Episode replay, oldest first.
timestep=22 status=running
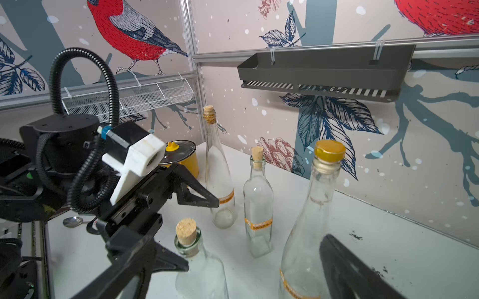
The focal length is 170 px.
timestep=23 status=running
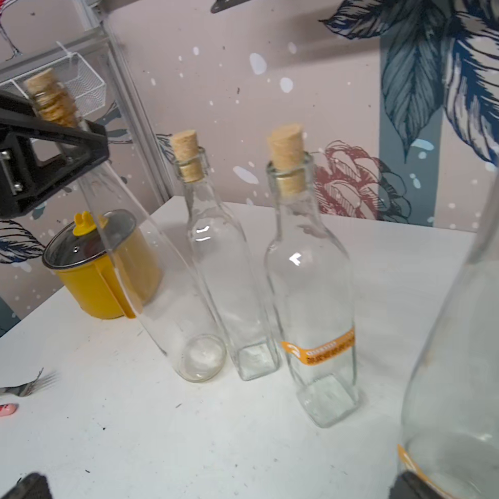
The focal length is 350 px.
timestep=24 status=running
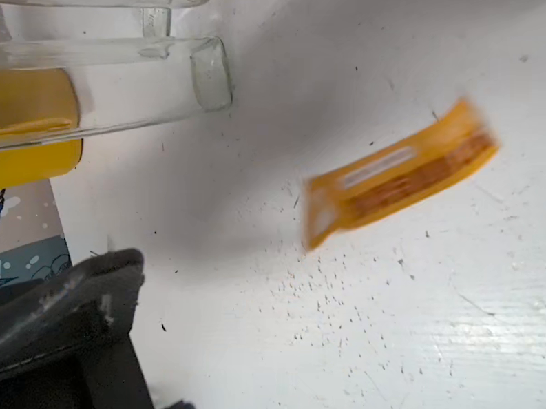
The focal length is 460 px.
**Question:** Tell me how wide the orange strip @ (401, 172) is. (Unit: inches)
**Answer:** Around 1.3 inches.

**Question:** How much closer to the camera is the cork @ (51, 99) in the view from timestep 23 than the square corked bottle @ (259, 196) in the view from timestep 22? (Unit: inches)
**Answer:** 3.7 inches.

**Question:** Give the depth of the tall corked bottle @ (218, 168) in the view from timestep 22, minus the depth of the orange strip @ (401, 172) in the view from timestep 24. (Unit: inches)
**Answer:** 6.1 inches.

